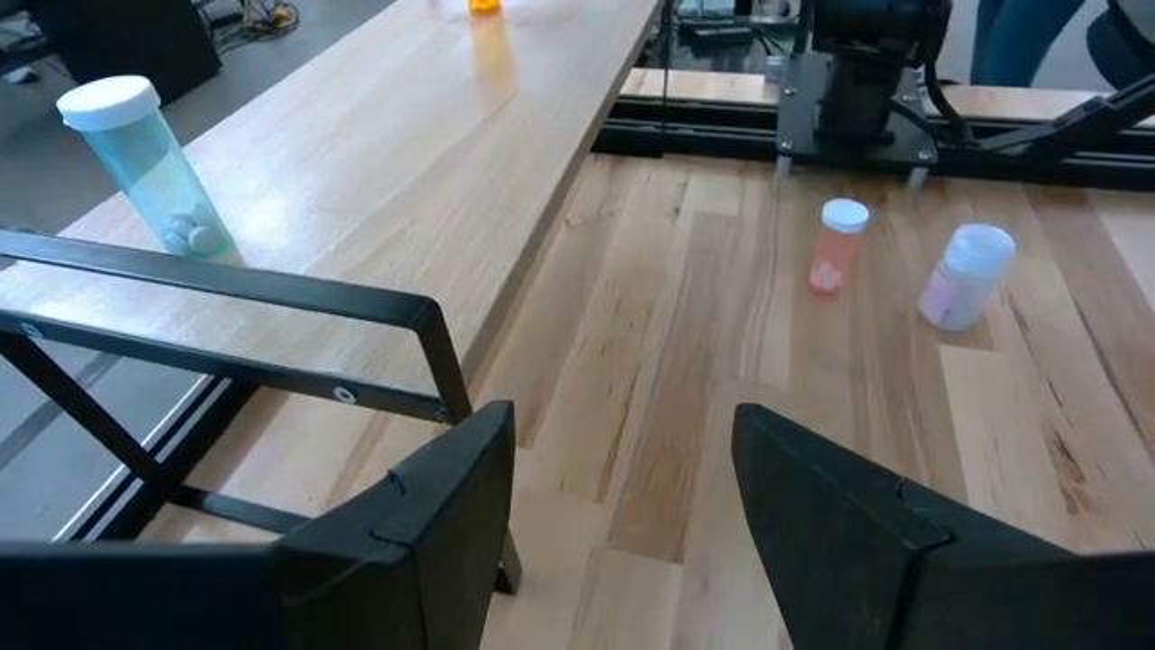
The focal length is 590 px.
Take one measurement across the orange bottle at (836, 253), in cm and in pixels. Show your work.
Actual span: about 6.4 cm
Edges: (828, 295), (848, 202)
Apparent span = sqrt((848 - 828)^2 + (295 - 202)^2) = 95 px
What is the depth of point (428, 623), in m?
0.059
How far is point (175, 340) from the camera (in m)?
0.187
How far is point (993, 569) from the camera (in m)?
0.050
